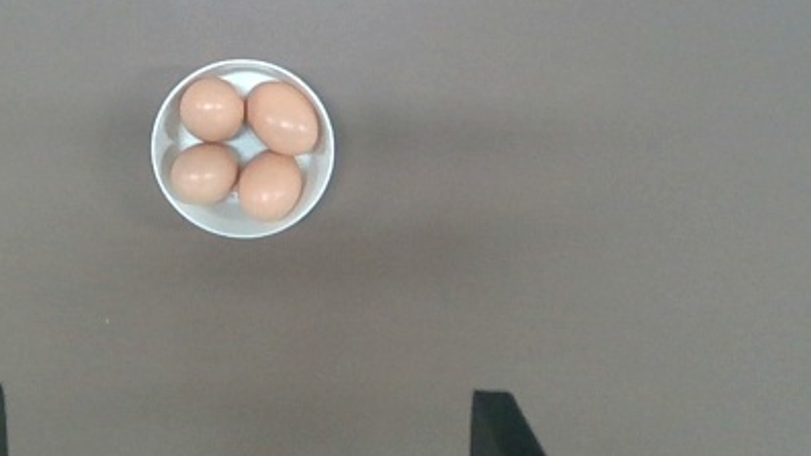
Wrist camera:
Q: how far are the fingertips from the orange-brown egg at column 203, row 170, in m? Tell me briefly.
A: 0.359 meters in a straight line.
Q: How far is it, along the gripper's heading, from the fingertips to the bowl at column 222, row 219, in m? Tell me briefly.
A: The bowl at column 222, row 219: 0.365 meters.
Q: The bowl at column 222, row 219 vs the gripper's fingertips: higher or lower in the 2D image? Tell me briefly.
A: The bowl at column 222, row 219 is higher in the 2D image.
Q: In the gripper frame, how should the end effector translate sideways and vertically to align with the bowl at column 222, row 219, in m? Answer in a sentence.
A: It's 0.036 meters left and 0.048 meters down.
